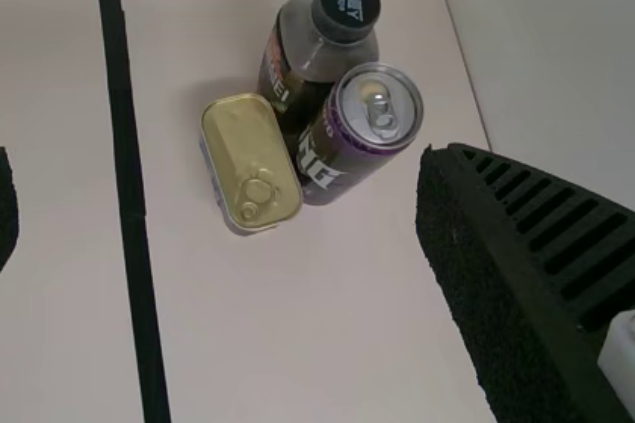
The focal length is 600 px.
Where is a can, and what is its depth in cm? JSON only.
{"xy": [368, 121], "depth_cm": 34.8}
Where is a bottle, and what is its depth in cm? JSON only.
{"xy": [324, 35], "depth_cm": 36.6}
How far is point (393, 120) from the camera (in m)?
0.35
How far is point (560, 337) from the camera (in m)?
0.07
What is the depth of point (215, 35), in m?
0.52
